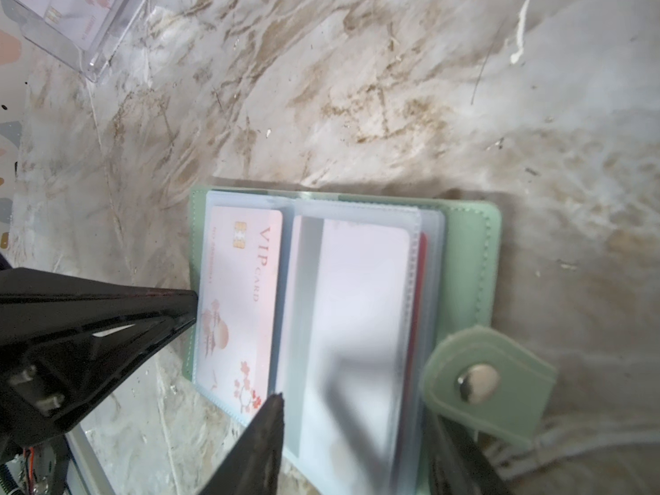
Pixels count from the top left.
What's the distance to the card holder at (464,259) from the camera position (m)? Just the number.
0.089
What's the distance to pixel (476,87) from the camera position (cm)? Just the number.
9.2
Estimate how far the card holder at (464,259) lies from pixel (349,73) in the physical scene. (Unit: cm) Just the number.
8.5
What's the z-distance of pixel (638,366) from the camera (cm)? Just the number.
6.9
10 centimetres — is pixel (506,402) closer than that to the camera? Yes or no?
Yes
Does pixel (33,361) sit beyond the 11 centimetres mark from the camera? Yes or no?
Yes
